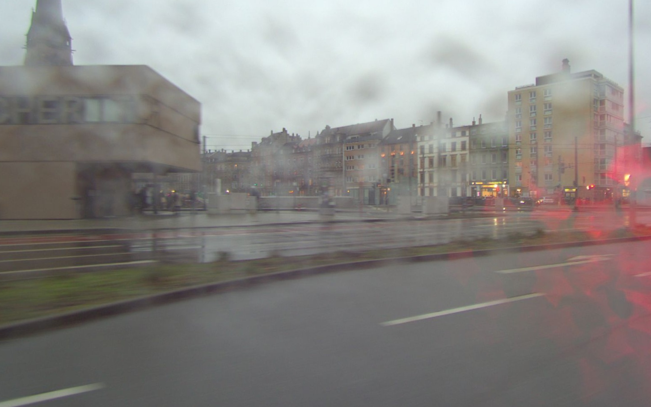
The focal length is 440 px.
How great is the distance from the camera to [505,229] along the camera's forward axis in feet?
45.2

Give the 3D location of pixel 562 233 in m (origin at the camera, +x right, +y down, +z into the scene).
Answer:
(7.80, 0.95, 14.51)

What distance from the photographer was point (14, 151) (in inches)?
873

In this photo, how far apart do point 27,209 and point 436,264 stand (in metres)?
21.8

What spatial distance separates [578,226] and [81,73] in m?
23.9

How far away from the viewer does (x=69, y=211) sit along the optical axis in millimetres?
22160

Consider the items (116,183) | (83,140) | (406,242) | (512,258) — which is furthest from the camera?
(116,183)

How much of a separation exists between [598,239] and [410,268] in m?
8.13

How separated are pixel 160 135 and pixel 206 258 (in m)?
17.3

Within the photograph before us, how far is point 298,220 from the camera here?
2267 centimetres

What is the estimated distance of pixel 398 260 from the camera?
350 inches

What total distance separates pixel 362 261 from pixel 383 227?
109 ft

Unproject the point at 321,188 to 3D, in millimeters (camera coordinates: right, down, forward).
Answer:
(-250, -962, 29605)

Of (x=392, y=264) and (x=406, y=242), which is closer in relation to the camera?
(x=392, y=264)

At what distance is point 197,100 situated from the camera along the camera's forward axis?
30.6 meters

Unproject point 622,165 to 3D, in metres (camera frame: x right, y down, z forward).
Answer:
(11.32, -1.40, 16.69)

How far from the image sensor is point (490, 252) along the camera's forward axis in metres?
10.4

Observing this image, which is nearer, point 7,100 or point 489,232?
point 489,232

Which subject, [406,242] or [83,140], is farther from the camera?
[83,140]

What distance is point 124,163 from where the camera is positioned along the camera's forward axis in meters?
24.8

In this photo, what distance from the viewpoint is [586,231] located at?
15.1m

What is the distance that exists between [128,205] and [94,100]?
564 cm

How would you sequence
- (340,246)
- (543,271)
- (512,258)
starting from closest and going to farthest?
(543,271)
(512,258)
(340,246)
